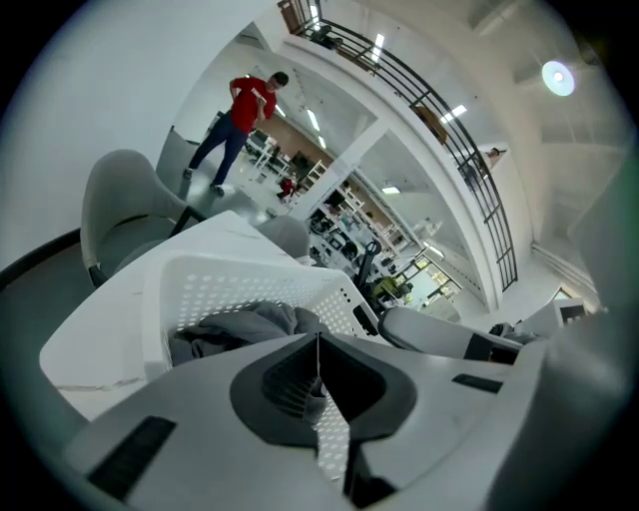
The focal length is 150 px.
Query: Under 1 metre from the camera, the spot at pixel (x=349, y=155)?
Result: No.
Query: Give the range difference of the spot at pixel (x=372, y=131) relative to the spot at pixel (x=370, y=249). (in meters) Number only.
Result: 0.24
Query: what depth is the spot at pixel (x=187, y=170) at
(in meters) Number only.
Result: 1.64
